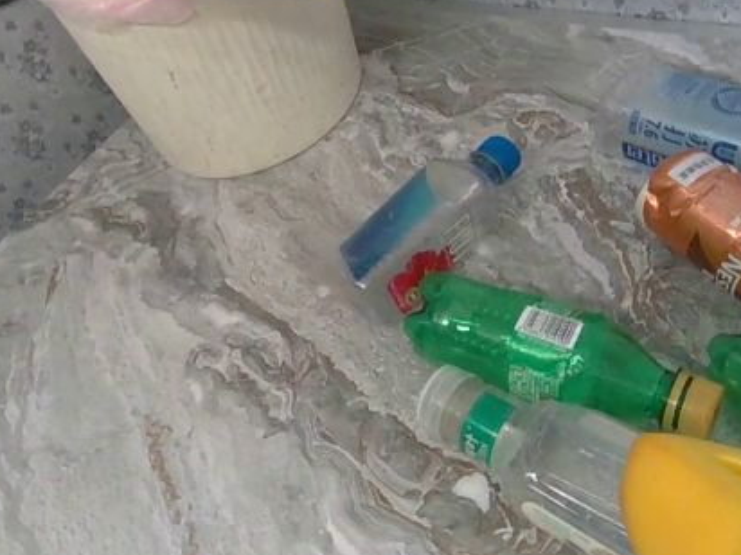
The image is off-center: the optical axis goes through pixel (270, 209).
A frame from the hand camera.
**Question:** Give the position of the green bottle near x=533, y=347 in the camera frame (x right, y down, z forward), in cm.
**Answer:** [13.7, 7.2, 36.6]

